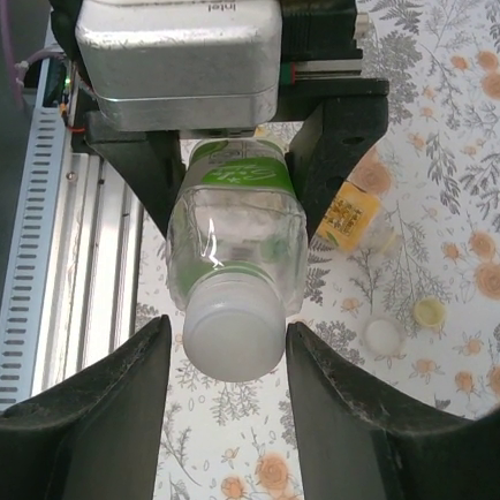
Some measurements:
> Suppose the white cap located at (383,334) is centered in the frame; which way should the camera turn to center the whitish cap located at (233,334) instead, left or right?
A. right
B. left
B. left
> A cursor meant for the white cap located at (383,334) was placed on the whitish cap located at (233,334) by mistake. Which direction, as seen in this photo, corrects it: left or right?
A. right
B. left
A. right
> Applying a synthetic depth-of-field filter focused right near the lens, which would lose less detail, the pale yellow cap located at (429,312) or the whitish cap located at (233,334)?
A. the pale yellow cap
B. the whitish cap
B. the whitish cap
> Suppose a lens blur is added that grows stronger with distance from the camera. Which of the pale yellow cap located at (429,312) or the whitish cap located at (233,334) would be more blurred?
A. the whitish cap
B. the pale yellow cap
B. the pale yellow cap
